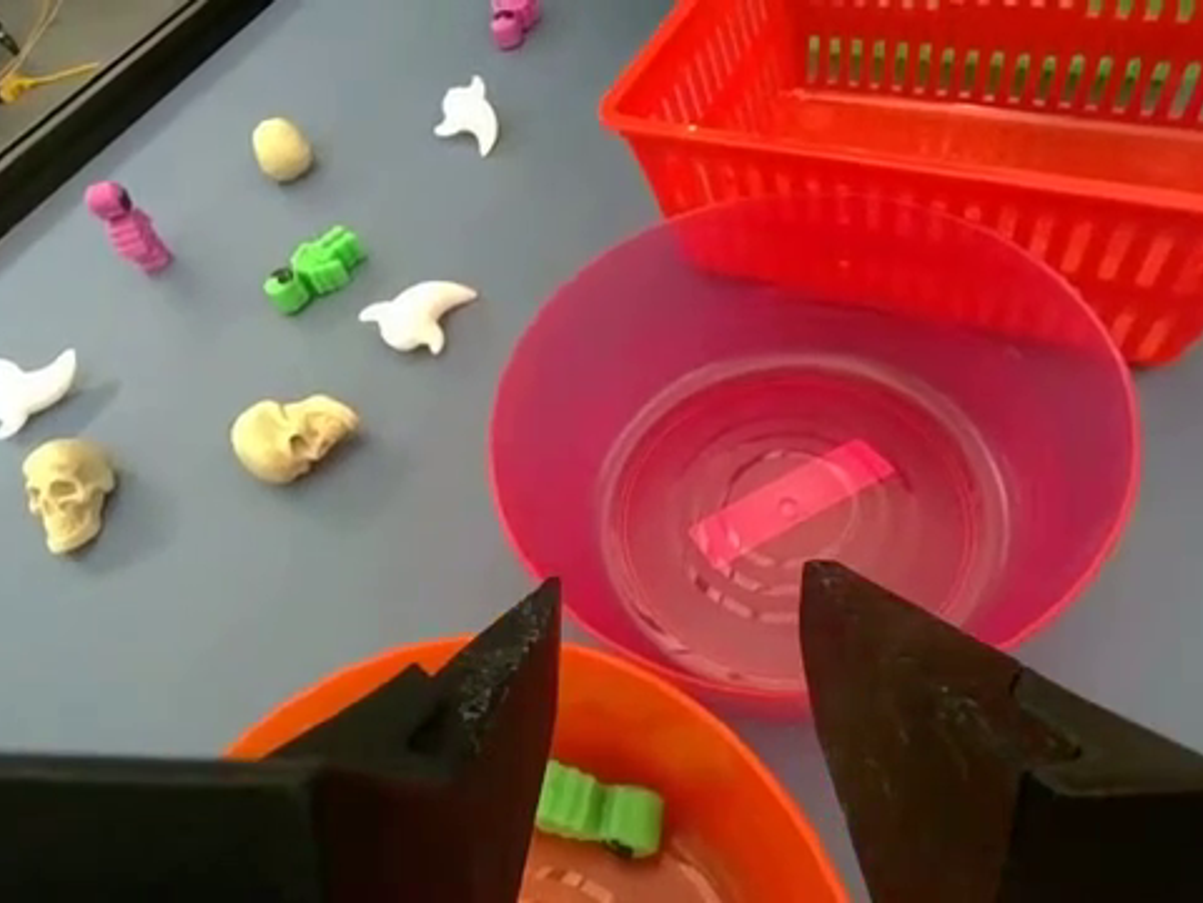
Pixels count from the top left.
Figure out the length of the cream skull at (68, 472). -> ~3.1 cm.
